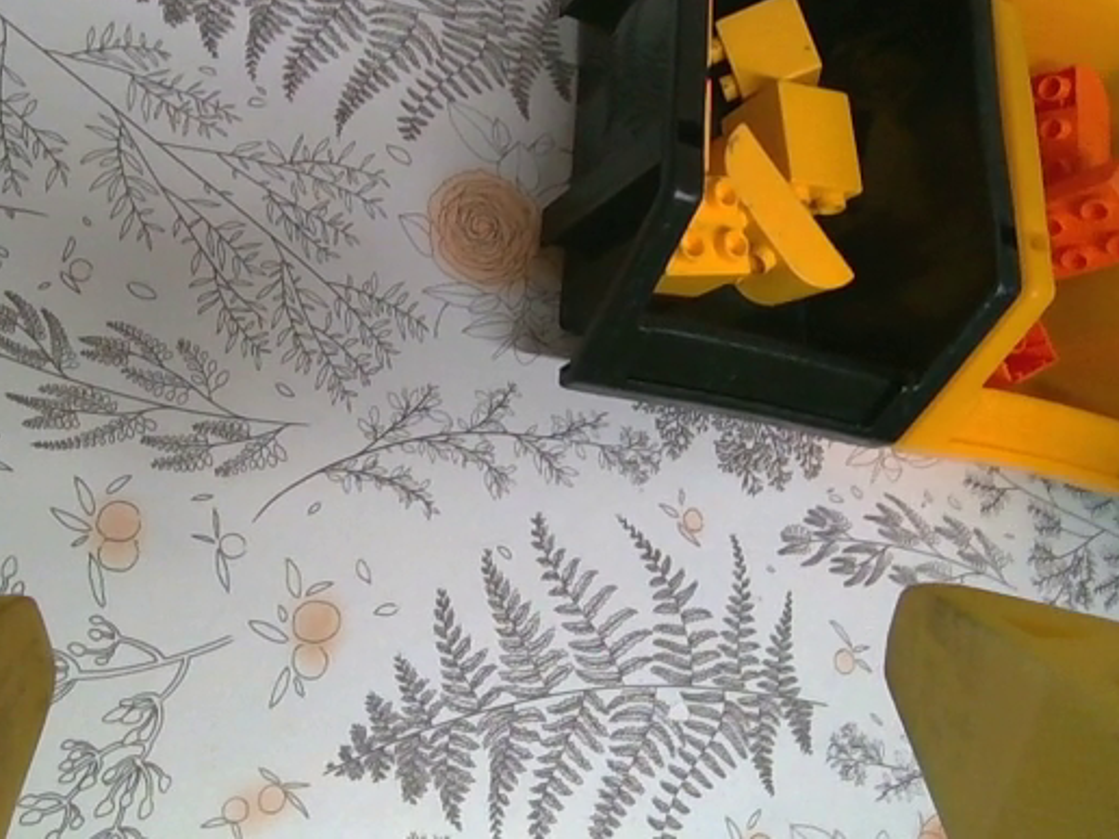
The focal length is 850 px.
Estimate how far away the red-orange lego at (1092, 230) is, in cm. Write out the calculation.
Physical span ≈ 3.6 cm
Edges: (1092, 170), (1092, 269)
Span in pixels = 269 − 170 = 99 px
Depth = focal length × physical span ÷ span in pixels = 850 × 3.6 ÷ 99 = 30.9 cm
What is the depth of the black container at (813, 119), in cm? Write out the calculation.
Physical span ≈ 13.1 cm
Edges: (579, 99), (1002, 136)
Span in pixels = √((1002 − 579)² + (136 − 99)²) = 425 px
Depth = focal length × physical span ÷ span in pixels = 850 × 13.1 ÷ 425 = 26.2 cm
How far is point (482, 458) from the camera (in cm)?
25.4
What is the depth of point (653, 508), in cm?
27.1
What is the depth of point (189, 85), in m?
0.25
